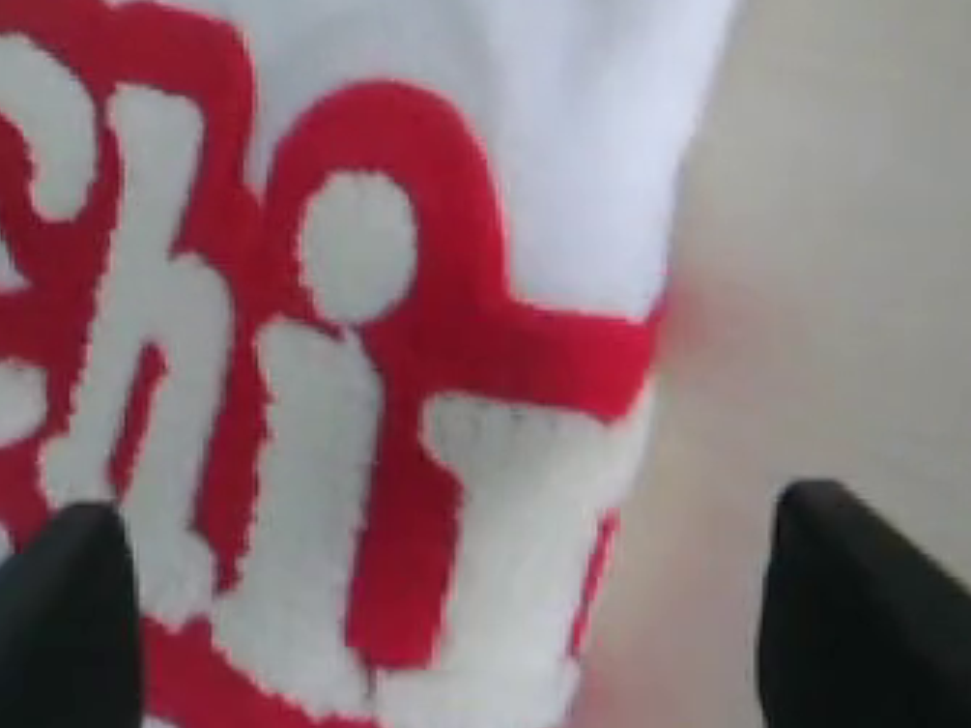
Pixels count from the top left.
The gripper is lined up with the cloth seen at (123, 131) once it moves 5.0 cm left and 0.6 cm up.
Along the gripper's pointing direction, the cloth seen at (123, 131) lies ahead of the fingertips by 11.7 cm.
